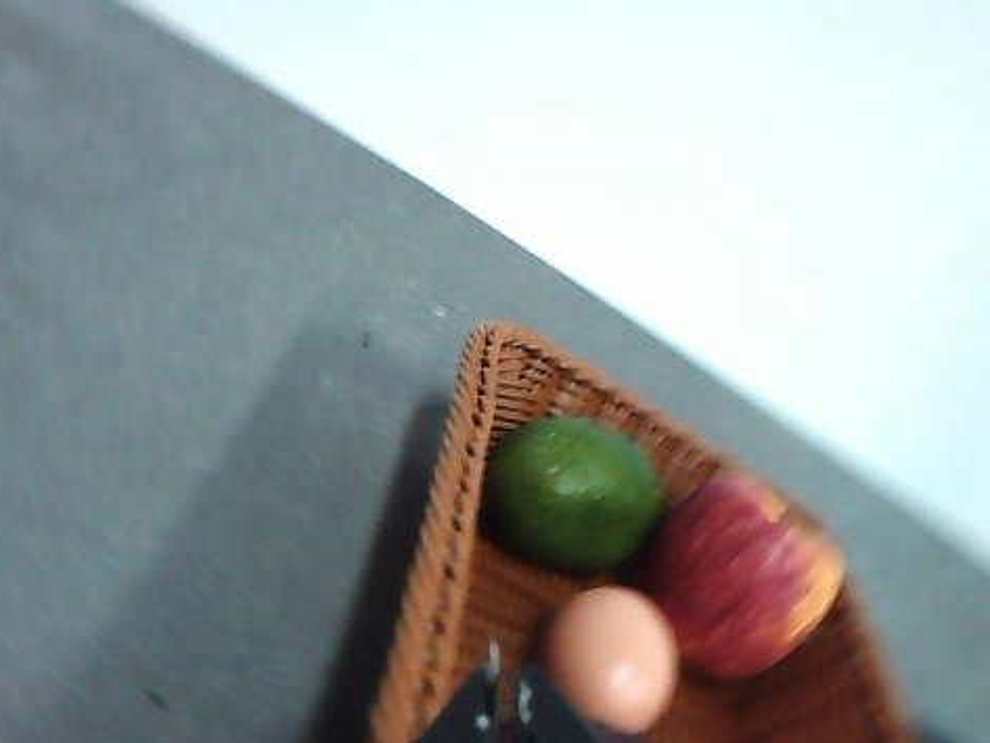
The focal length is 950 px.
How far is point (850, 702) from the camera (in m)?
0.356
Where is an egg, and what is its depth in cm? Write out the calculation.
Location: (612, 658)
Endpoints: (565, 606), (667, 709)
Size in pixels = √((667 − 565)² + (709 − 606)²) = 145 px
Actual size ≈ 4.6 cm
Depth = focal length × actual size / size in pixels = 950 × 4.6 / 145 = 30.1 cm
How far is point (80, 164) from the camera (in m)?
0.431
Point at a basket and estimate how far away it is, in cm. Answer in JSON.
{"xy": [446, 574], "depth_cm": 24.9}
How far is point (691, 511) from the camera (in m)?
0.373
